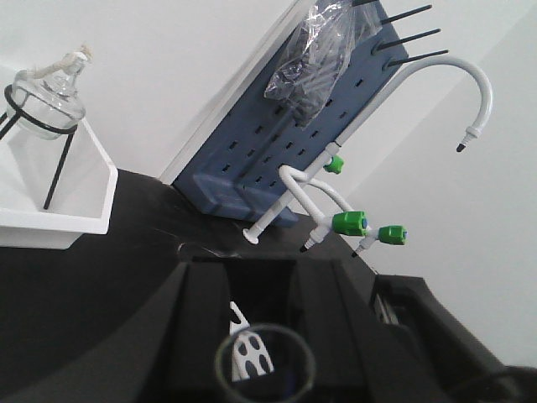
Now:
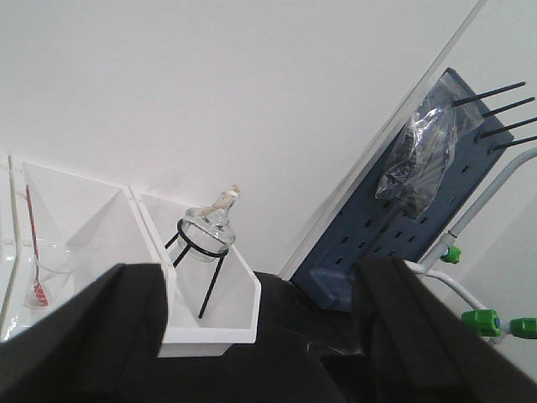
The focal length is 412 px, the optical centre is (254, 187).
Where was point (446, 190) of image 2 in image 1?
[339, 103]
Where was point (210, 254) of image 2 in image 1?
[51, 129]
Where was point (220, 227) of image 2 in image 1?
[64, 96]
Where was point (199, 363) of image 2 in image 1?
[35, 255]
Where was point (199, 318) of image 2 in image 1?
[44, 209]
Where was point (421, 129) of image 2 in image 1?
[318, 25]
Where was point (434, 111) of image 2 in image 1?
[333, 6]
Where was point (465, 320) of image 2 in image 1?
[336, 220]
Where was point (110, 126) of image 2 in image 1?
out of view
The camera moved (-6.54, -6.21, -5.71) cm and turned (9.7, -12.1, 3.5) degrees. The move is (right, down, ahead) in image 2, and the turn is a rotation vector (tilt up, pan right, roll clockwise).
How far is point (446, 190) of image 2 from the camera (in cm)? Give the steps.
In image 1: (339, 103)
Lens distortion: small
Corrected for the turn = (339, 103) rotated by (-9.7, 12.1, -3.5) degrees = (429, 163)
Shift in y = 163 - 190 = -27 px
Pixels from centre = 163 - 187 = -24 px
Depth = (focal length · move down - pixels from centre · move ahead) / shift = (412 · (-6.21) - (-24) · (-5.71)) / (-27) = (-2558.52 - 137.04) / (-27) = -2695.56 / (-27) = 99.8 cm
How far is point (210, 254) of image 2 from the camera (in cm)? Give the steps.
In image 1: (51, 129)
Lens distortion: small
Corrected for the turn = (51, 129) rotated by (-9.7, 12.1, -3.5) degrees = (151, 210)
Shift in x = 151 - 210 = -59 px
Pixels from centre = 151 - 254 = -103 px
Depth = (focal length · move right - pixels from centre · move ahead) / shift = (412 · (-6.54) - (-103) · (-5.71)) / (-59) = (-2694.48 - 588.13) / (-59) = -3282.61 / (-59) = 55.6 cm
